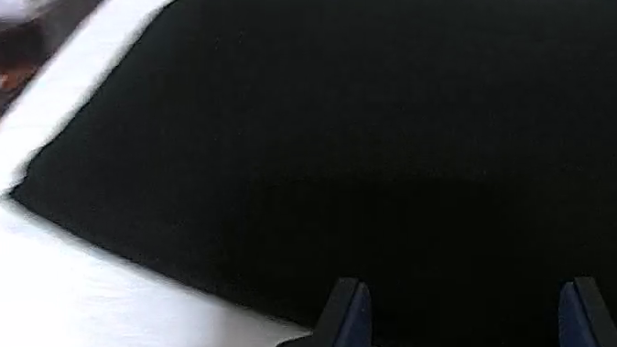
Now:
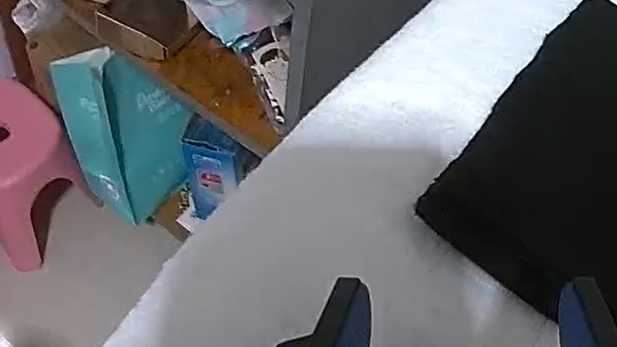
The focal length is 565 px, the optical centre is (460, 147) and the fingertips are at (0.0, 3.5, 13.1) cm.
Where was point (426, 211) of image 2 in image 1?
[25, 200]
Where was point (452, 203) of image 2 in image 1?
[35, 188]
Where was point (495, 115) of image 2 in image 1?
[87, 103]
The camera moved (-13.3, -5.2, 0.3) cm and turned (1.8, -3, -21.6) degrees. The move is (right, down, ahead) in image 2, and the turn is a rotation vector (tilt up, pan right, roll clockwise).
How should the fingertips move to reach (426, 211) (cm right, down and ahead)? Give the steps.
Match in image 1: (25, 200)
Lens distortion: too large to triangulate
Depth ~ 15.3 cm
Right of the camera = (x - centre x) * depth / focal length = (426 - 460) * 15.3 / 565 = -0.9 cm
Down from the camera = (y - centre y) * depth / focal length = (211 - 147) * 15.3 / 565 = 1.7 cm
Offset = (right, down, depth) - fingertips = (-0.9, 1.7, 15.3) - (0.0, 3.5, 13.1) = (-0.9, -1.8, 2.2) cm
Between the fingers? no
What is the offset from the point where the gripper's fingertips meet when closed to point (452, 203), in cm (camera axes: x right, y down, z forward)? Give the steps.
Match in image 1: (35, 188)
Lens distortion: too large to triangulate
Depth ~ 15.6 cm
Right of the camera = (x - centre x) * depth / focal length = (452 - 460) * 15.6 / 565 = -0.2 cm
Down from the camera = (y - centre y) * depth / focal length = (203 - 147) * 15.6 / 565 = 1.5 cm
Offset = (right, down, depth) - fingertips = (-0.2, 1.5, 15.6) - (0.0, 3.5, 13.1) = (-0.2, -2.0, 2.5) cm
Between the fingers? no
